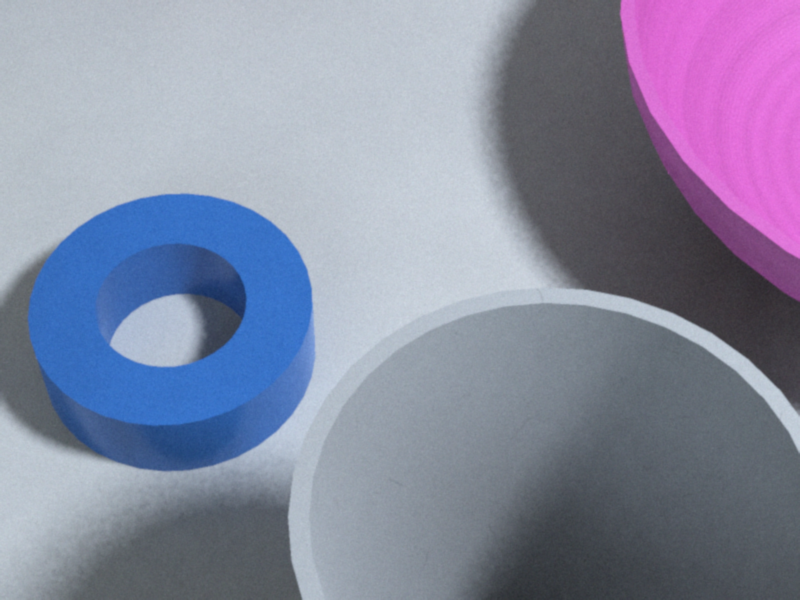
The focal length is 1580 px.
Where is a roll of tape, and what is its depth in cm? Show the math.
Position in the image: (147, 269)
Opposite edges: (42, 375), (311, 288)
Apparent size = √((311 - 42)² + (375 - 288)²) = 283 px
Real size ≈ 5.9 cm
Depth = focal length × real size / apparent size = 1580 × 5.9 / 283 = 32.9 cm
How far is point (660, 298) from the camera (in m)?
0.36
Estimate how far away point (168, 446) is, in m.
0.33
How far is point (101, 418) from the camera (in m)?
0.32
